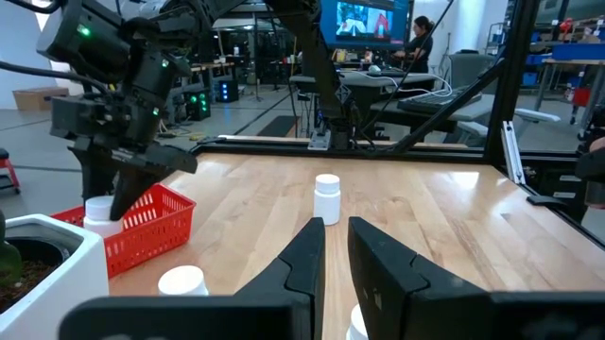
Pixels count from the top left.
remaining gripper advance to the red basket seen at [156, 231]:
24 centimetres
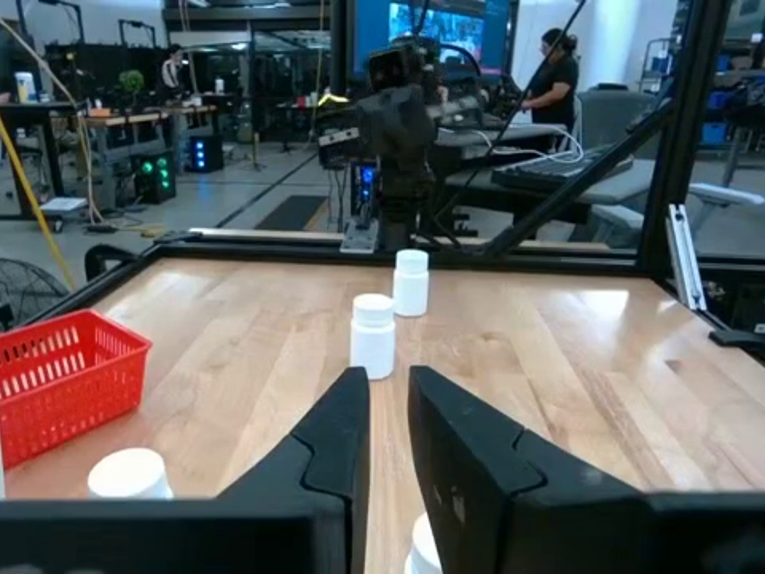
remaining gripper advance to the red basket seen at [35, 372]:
28 centimetres
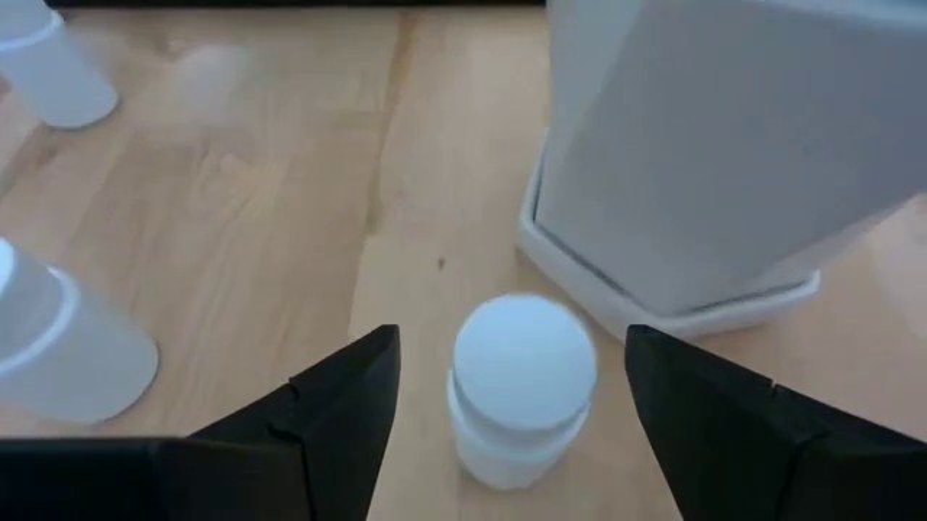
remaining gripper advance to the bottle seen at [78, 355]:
3 centimetres
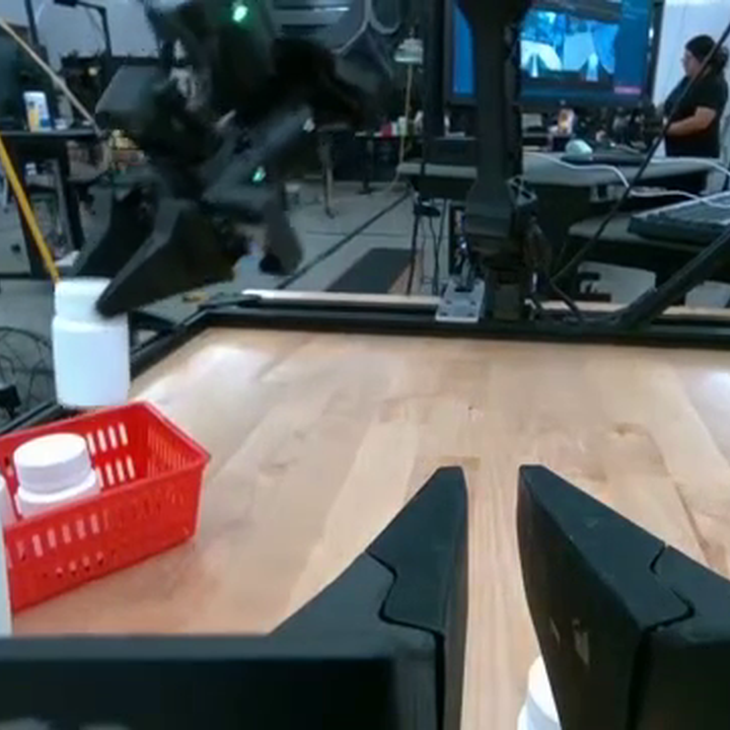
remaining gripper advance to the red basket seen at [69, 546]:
20 centimetres
